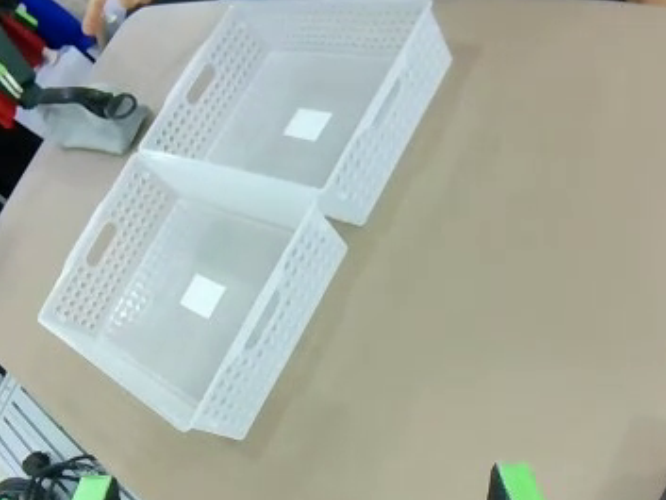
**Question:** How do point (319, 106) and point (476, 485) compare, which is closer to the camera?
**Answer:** point (476, 485)

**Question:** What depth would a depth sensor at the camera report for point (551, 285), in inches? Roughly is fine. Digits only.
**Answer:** 19

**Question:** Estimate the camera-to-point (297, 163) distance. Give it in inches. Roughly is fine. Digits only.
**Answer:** 27

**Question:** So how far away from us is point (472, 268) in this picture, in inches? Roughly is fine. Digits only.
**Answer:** 21

